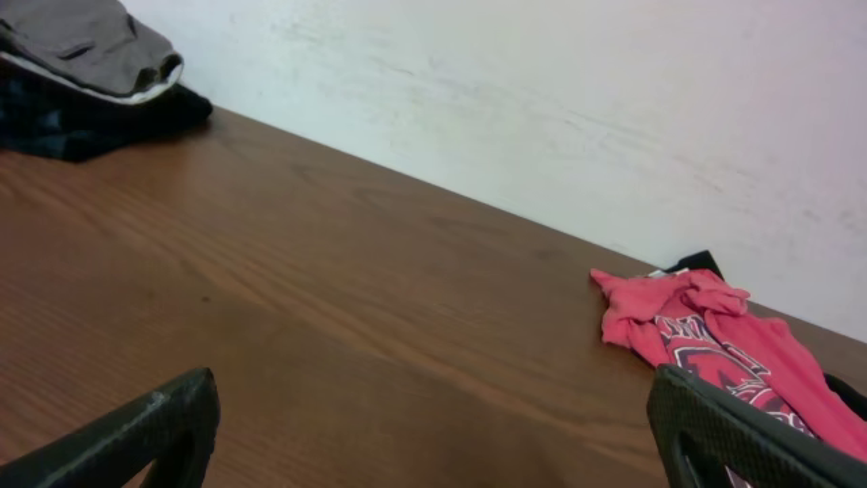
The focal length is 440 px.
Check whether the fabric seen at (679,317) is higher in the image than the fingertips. yes
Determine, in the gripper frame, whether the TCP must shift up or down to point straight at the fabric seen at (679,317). down
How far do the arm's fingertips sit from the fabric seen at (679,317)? around 447 millimetres
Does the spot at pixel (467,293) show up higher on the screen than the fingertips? yes
